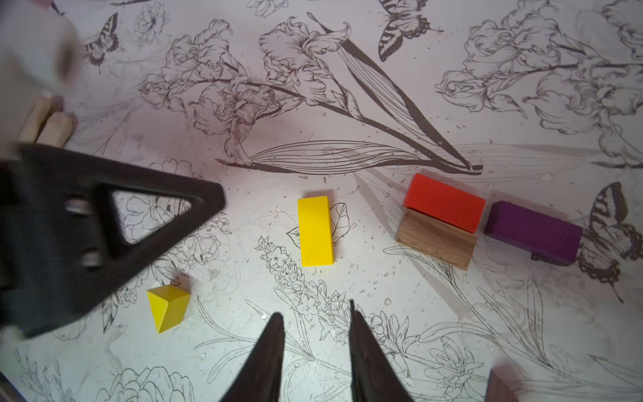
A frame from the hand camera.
Query: What's the camera depth reading for pixel 474,137?
Result: 217 mm
Query: Is pixel 584,313 or pixel 168,132 the nearer one?
Result: pixel 584,313
Query: Any idea how far pixel 442,292 is from pixel 379,244?
Result: 66 mm
Query: Pixel 379,244 or pixel 109,311: which one is farther away from the camera?
Result: pixel 109,311
Query: what depth is pixel 442,292 at
Result: 202 mm
Query: How far is pixel 496,205 from me, looking through this camera?
Result: 194 mm
Query: Pixel 474,137 to pixel 109,311, how far?
Result: 430 mm
